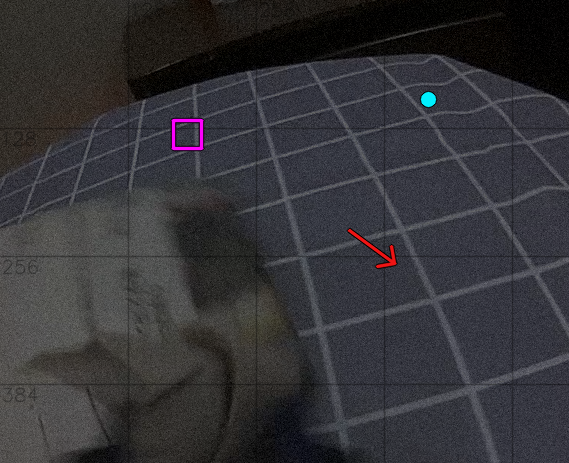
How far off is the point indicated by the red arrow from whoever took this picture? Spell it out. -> fifteen centimetres
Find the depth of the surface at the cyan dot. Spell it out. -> twenty-two centimetres
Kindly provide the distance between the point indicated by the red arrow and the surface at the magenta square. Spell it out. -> fifteen centimetres
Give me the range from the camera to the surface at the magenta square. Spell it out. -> twenty-six centimetres
